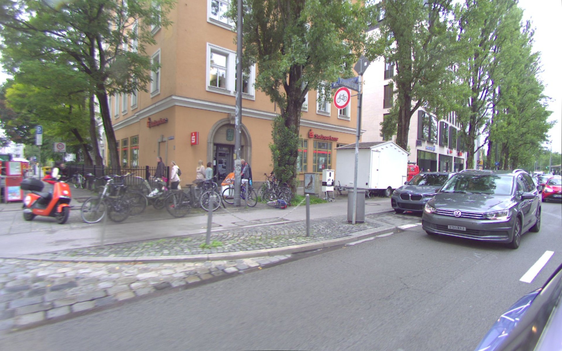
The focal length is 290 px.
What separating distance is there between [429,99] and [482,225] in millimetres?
11469

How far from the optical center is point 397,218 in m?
9.58

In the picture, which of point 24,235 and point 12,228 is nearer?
point 24,235

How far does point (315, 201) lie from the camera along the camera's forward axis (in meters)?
12.4

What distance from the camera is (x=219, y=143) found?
57.8 feet

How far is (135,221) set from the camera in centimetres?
535

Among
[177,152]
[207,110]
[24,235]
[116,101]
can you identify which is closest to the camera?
[24,235]

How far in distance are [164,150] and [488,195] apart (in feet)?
50.2

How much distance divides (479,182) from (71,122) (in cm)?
2526

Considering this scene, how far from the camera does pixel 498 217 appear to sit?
586cm

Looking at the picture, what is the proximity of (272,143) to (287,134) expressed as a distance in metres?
0.77

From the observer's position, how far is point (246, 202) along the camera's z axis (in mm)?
10296

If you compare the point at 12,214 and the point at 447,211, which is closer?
the point at 447,211

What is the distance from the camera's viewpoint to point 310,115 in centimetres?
2211

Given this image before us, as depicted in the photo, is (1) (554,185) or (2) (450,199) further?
(1) (554,185)

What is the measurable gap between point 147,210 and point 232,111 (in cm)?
1268

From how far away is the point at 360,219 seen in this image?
781 centimetres

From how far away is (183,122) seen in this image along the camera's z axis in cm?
1564

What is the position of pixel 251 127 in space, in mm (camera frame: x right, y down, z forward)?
(-1647, -2737, 18469)

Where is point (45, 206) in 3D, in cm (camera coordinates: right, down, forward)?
(-595, 84, 747)

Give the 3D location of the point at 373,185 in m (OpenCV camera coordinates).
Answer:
(5.08, 0.69, 15.42)

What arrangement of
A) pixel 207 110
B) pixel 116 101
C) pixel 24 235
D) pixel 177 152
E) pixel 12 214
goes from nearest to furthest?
pixel 24 235, pixel 12 214, pixel 177 152, pixel 207 110, pixel 116 101

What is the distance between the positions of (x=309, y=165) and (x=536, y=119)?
3857 centimetres
